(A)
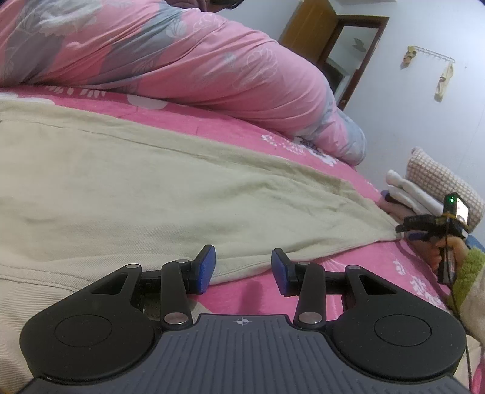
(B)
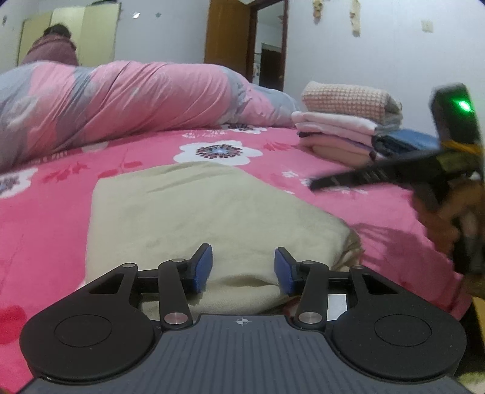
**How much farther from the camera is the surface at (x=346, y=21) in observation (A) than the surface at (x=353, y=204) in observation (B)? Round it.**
59 inches

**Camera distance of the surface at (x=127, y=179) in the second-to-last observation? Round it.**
7 inches

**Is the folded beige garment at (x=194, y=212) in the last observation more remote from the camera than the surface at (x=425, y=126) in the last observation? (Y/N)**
N

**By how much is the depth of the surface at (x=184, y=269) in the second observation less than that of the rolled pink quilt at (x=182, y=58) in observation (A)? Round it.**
11 inches

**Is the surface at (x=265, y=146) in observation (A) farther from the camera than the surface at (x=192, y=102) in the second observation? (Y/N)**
N

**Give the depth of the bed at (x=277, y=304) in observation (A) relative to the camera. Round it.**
6 inches

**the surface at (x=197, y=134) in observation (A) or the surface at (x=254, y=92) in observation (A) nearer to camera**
the surface at (x=197, y=134) in observation (A)

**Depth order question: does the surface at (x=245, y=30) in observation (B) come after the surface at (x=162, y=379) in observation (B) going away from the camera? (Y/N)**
Y

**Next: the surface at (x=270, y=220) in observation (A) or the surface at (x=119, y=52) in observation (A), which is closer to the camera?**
the surface at (x=270, y=220) in observation (A)

